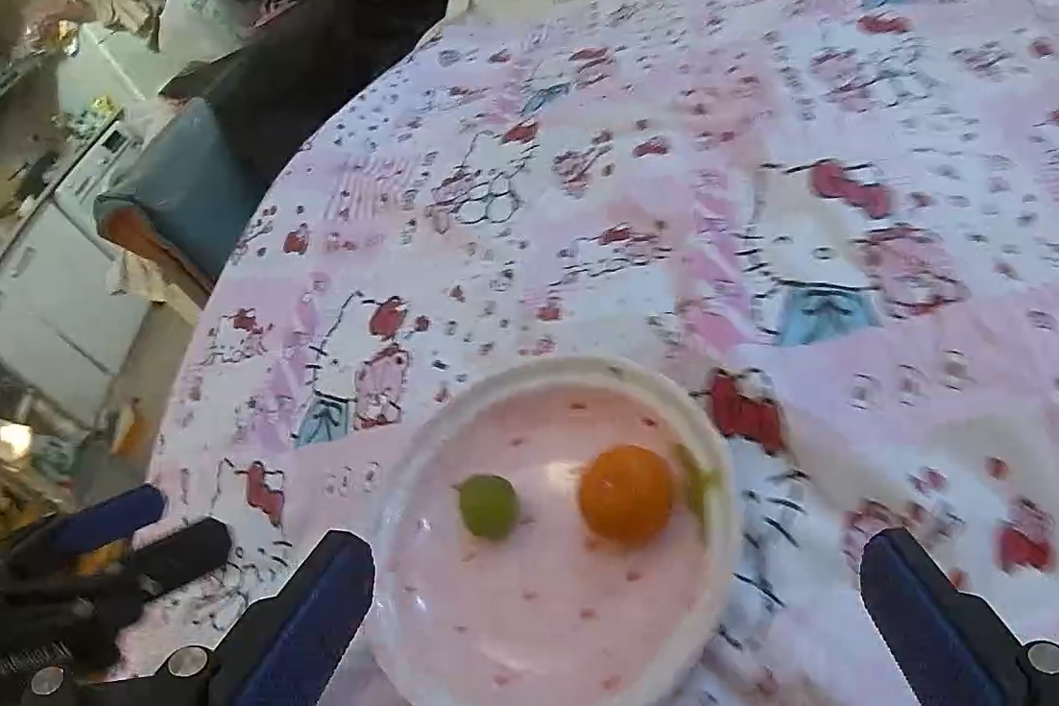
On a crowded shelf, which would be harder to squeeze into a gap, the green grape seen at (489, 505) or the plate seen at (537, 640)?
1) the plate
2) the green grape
1
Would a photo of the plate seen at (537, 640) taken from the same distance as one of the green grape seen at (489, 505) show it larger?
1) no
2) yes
2
